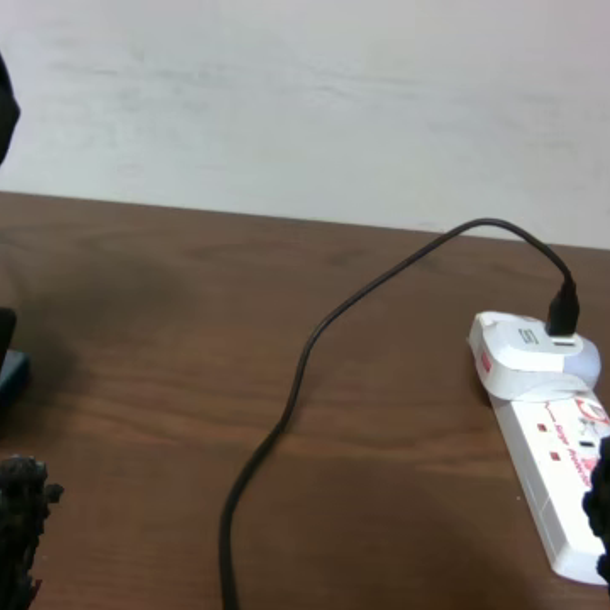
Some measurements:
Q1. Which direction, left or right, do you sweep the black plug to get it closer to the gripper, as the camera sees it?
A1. Left.

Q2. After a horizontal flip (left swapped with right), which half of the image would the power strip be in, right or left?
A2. Left.

